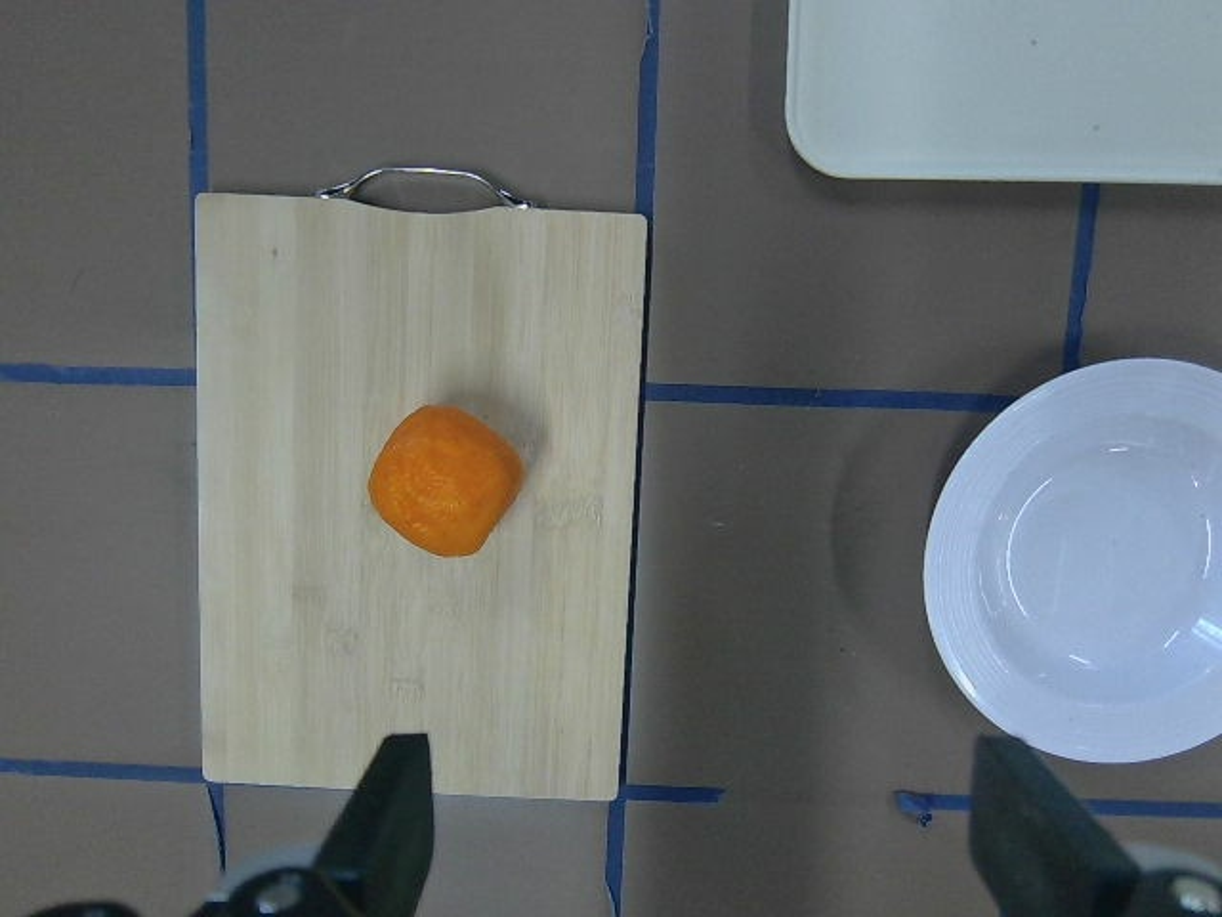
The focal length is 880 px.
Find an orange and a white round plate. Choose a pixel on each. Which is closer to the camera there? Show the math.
Orange: at (447, 476), depth ≈ 42.8 cm
White round plate: at (1075, 572), depth ≈ 50.3 cm
Comparison: 42.8 < 50.3
Closer to the camera: orange
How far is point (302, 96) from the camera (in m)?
0.472
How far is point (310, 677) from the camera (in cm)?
50.9
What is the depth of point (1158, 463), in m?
0.488
